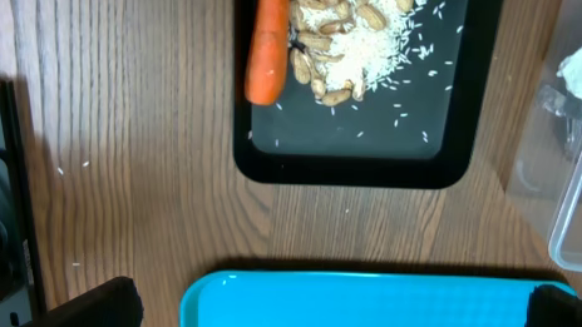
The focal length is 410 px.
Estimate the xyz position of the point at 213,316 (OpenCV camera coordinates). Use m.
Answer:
(-0.075, 0.153, 0.419)

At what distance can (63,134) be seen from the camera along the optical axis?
351mm

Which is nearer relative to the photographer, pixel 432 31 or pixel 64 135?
pixel 432 31

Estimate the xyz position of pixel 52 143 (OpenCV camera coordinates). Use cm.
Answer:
(-19.4, -1.7, 35.4)

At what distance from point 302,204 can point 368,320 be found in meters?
0.15

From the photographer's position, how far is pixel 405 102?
334mm

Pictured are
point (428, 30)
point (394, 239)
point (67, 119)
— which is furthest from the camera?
point (394, 239)

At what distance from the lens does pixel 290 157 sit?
35.6cm

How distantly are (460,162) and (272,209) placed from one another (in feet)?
0.56

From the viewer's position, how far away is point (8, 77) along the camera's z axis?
0.33m

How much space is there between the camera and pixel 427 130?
0.34 m

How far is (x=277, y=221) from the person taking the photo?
38.0cm

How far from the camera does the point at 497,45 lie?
0.32 m

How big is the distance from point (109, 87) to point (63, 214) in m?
0.13

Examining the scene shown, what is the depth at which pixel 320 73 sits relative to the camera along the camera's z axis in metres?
0.32

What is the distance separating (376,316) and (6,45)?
40.1cm

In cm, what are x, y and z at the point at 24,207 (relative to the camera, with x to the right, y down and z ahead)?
(-22.6, 3.7, 37.3)

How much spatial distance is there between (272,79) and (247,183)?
10.6 cm

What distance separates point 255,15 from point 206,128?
0.10 meters

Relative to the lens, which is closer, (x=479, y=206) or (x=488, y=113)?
(x=488, y=113)

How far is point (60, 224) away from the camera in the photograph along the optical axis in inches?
15.07

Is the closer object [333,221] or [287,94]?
[287,94]

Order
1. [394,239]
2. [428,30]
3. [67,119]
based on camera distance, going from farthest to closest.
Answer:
[394,239] > [67,119] > [428,30]
